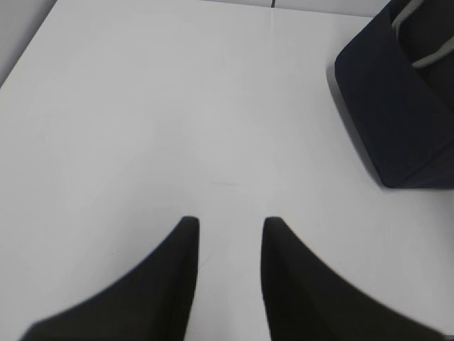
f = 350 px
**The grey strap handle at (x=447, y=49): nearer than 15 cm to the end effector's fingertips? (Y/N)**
N.

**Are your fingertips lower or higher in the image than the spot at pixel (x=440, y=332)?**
Higher.

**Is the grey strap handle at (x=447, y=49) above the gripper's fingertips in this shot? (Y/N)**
Y.

